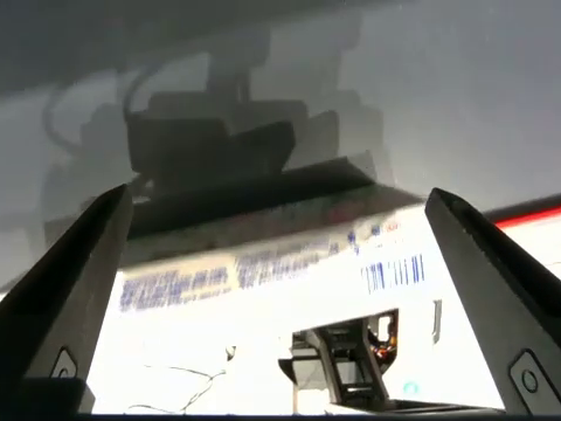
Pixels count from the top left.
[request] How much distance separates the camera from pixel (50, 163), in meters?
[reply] 0.199 m
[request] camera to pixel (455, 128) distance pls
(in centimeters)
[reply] 22.2 cm
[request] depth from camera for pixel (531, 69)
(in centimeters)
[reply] 22.3 cm
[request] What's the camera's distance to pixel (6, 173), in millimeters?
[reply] 197 mm
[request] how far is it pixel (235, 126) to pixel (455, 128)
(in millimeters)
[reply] 124 mm
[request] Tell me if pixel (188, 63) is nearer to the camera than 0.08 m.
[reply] No
